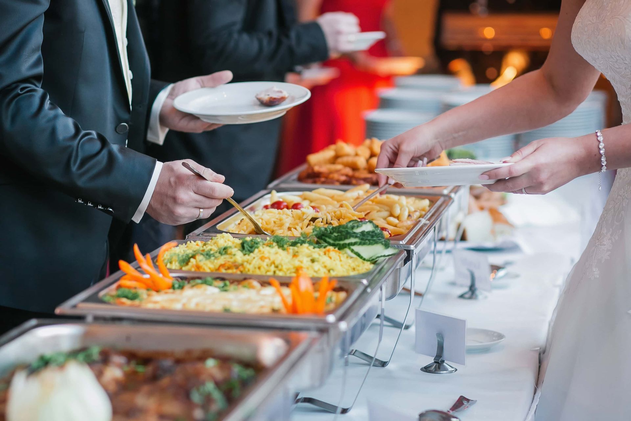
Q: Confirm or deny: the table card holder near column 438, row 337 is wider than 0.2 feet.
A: Yes
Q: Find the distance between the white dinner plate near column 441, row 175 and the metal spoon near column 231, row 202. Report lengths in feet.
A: 1.3 feet
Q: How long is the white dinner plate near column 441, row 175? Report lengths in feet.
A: 0.7 feet
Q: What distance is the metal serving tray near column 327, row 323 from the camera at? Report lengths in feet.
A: 4.3 feet
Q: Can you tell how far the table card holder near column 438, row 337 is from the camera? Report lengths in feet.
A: 5.5 feet
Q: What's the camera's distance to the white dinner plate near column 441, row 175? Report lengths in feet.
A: 5.0 feet
